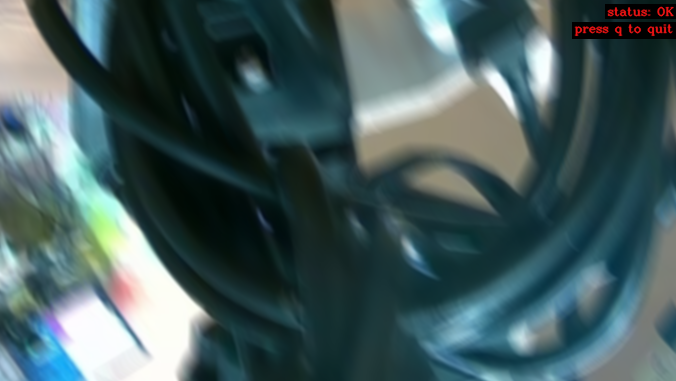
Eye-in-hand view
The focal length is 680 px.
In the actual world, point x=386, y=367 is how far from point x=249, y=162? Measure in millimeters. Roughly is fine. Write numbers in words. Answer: Fifty-four millimetres.
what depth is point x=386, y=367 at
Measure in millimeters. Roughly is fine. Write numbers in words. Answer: Eighty millimetres.
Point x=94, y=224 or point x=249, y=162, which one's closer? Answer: Point x=249, y=162.
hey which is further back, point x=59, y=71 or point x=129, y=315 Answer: Point x=129, y=315.
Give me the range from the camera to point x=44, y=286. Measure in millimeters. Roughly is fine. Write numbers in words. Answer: Two thousand three hundred fifty-seven millimetres.
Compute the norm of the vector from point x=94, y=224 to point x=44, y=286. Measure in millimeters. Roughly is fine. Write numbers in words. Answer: Two hundred sixty-seven millimetres.
